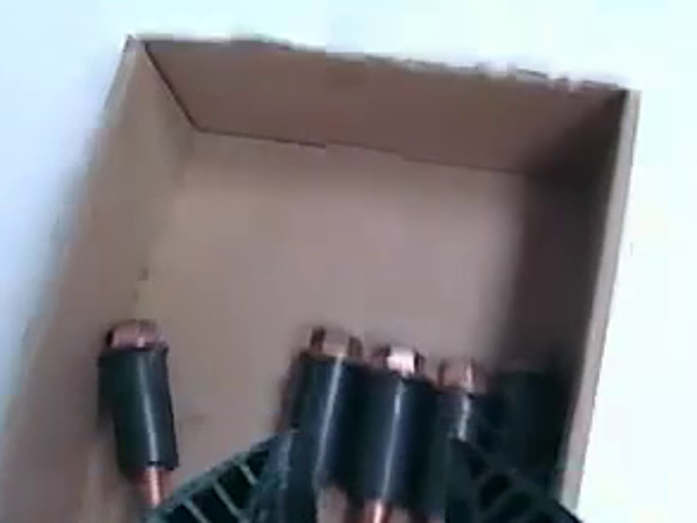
The distance of the surface at (191,262) from the cardboard box at pixel (388,93) is about 0.087 meters.
The real-world distance between the surface at (174,419) and the surface at (298,70) is approximately 0.114 meters.
Between the surface at (191,262) and the surface at (436,512), the more distant from the lens is the surface at (191,262).
In camera coordinates, the cardboard box at pixel (388,93) has a depth of 0.328 meters.
Between the surface at (82,426) and the surface at (436,512), the distance is 0.113 meters.
